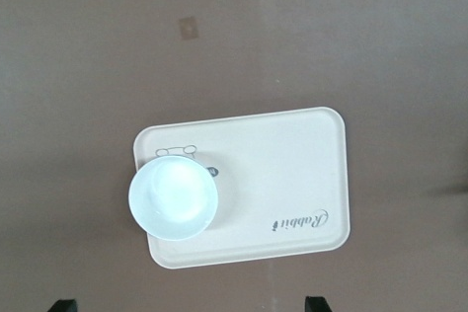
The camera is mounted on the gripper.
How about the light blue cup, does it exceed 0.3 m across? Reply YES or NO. NO.
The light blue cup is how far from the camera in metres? 0.558 m.
